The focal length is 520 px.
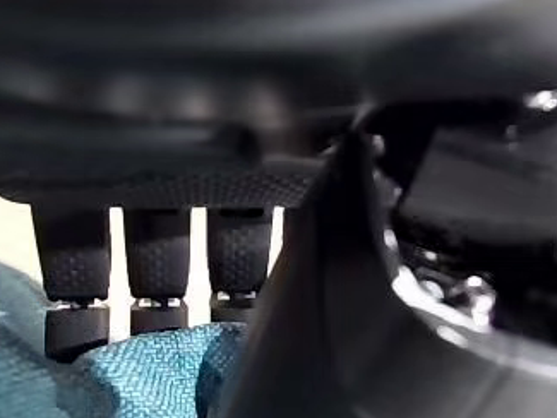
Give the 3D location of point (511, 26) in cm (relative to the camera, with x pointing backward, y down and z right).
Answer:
(-5.9, -1.8, 2.4)

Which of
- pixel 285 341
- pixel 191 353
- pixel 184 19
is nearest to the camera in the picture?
pixel 184 19

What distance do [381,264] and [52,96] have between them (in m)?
0.05

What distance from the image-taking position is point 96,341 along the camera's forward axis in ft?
0.43

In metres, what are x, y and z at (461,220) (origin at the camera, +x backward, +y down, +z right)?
(-0.073, 0.002, 0.024)

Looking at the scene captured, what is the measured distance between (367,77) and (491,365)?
0.04 meters

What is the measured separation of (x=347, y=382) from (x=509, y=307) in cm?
2.4

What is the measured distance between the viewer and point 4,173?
84 millimetres

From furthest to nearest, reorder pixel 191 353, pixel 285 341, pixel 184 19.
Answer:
pixel 191 353, pixel 285 341, pixel 184 19

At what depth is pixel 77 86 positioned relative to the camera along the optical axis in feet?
0.21

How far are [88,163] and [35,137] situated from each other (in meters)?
0.01

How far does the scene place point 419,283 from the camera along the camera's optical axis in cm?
6.9

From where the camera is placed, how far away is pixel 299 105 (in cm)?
6.8

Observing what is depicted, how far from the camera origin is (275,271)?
0.279 ft

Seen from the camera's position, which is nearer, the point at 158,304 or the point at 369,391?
the point at 369,391

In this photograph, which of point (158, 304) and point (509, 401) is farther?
point (158, 304)

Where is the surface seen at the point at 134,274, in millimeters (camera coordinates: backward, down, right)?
(-143, 19, -41)

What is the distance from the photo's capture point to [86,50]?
0.06 meters

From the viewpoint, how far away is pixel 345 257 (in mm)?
71

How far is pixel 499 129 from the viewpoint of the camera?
0.07m

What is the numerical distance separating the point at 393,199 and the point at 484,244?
14mm

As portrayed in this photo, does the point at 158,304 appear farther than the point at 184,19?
Yes
